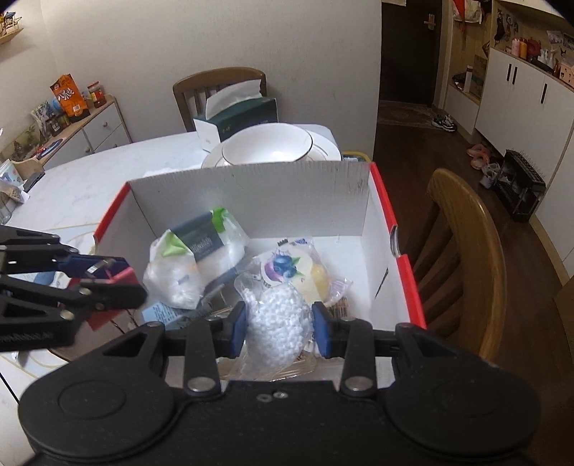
What's the depth to pixel column 161, row 393 in centimetres? Number only. 4.9
From the camera's point of view, is pixel column 415, row 126 or pixel column 290, row 86 farther away? pixel column 415, row 126
I need to know which of pixel column 461, row 94 and pixel column 102, row 220 is farther from the camera. pixel column 461, row 94
Depth of pixel column 154, row 245 from the viewer in centimetres? Number only. 23.5
the depth at pixel column 196, row 86 in centimetres? Number only. 99.6
